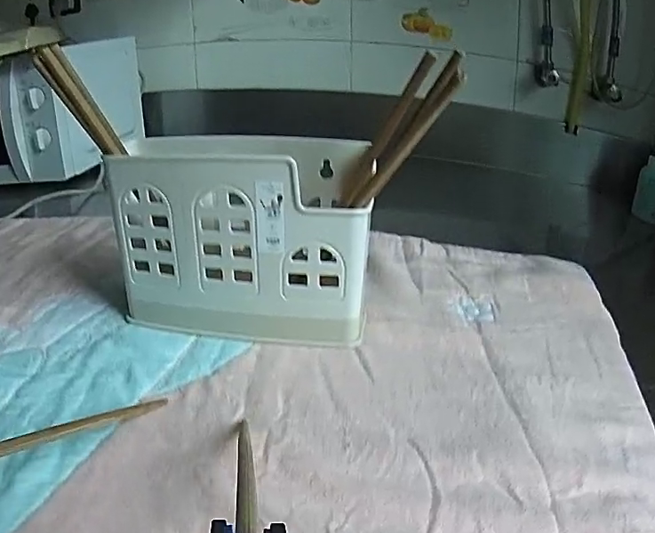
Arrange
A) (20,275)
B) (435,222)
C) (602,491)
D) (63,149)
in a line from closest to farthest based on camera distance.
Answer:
(602,491), (20,275), (435,222), (63,149)

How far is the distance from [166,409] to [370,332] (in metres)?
0.17

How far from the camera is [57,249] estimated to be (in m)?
0.58

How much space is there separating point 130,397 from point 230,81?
932 millimetres

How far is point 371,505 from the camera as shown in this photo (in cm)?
27.1

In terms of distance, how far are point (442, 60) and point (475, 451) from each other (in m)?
0.92

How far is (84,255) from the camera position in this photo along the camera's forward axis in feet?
1.84

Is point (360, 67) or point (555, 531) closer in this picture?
point (555, 531)

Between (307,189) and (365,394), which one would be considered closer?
(365,394)

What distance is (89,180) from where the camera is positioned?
903 mm

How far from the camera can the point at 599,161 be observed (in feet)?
3.40

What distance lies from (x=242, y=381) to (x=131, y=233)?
144 millimetres

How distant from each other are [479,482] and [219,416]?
0.17m

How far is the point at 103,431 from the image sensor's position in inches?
12.27

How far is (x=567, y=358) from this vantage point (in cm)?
41.7

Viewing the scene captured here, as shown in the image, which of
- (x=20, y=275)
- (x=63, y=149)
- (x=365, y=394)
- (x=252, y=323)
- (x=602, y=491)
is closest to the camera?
(x=602, y=491)

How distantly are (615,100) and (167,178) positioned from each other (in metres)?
0.94

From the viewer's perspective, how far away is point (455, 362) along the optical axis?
15.74 inches

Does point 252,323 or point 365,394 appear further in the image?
point 252,323

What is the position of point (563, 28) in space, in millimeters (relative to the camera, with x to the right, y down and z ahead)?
(478, -497, 956)

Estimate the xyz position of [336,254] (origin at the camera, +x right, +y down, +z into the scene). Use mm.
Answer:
(6, -8, 384)

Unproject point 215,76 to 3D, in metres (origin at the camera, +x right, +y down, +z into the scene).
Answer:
(-0.224, -0.421, 1.130)

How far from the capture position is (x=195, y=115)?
1.16m
